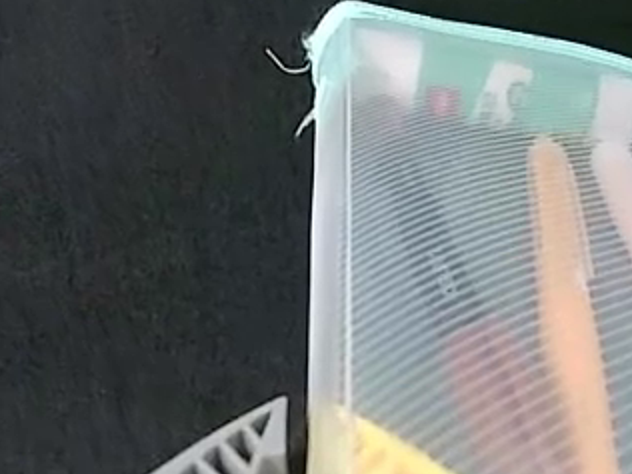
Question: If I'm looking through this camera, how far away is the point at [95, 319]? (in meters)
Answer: 0.274 m

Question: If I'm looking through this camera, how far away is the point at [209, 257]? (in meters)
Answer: 0.273 m

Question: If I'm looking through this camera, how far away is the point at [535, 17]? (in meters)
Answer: 0.270 m

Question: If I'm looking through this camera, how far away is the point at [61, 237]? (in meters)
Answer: 0.276 m

